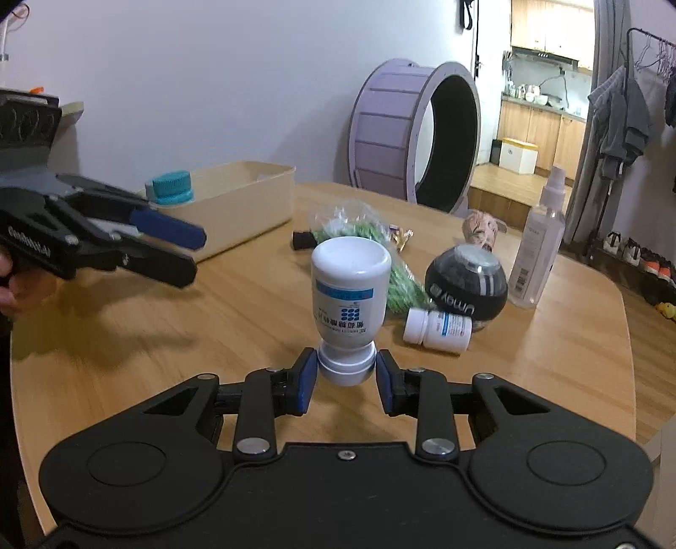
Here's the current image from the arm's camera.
**How wide does the small white pill bottle near [350, 267] measure?**
Close to 0.03 m.

